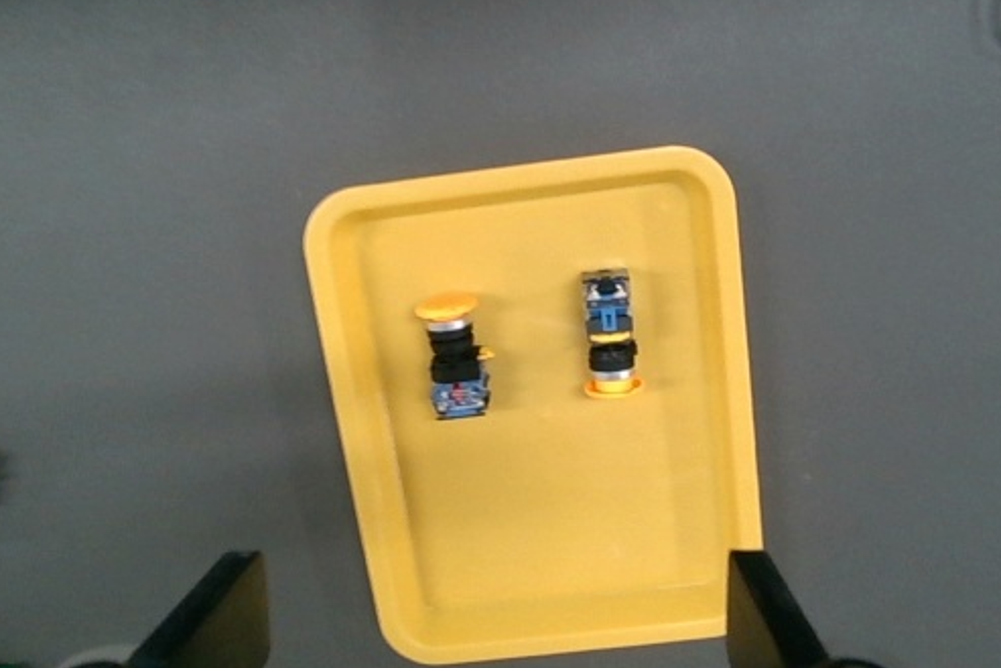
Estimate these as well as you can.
### Width of the shallow yellow plastic tray at (565,520) greater than 400 millimeters? (yes/no)
no

